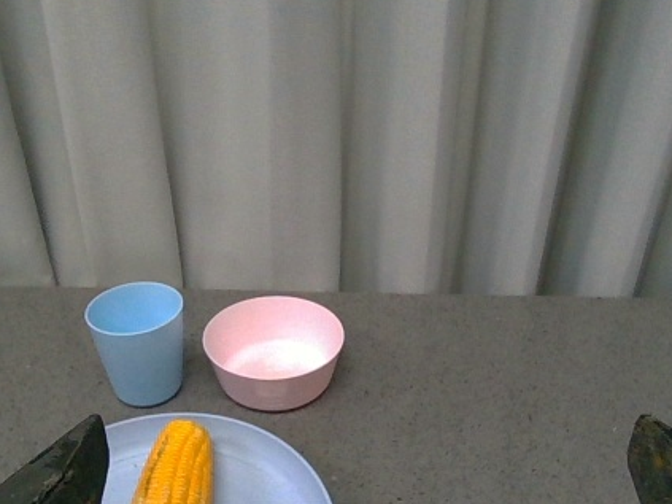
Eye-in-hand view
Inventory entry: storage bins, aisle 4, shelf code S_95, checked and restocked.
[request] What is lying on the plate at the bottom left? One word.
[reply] Corn
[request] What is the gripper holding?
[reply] The gripper isn't holding anything.
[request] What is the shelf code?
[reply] The shelf code is S_95.
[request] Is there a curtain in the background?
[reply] Yes, a grey one.
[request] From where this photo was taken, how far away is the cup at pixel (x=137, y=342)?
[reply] Looking through the camera, the cup at pixel (x=137, y=342) is about 47.2cm away.
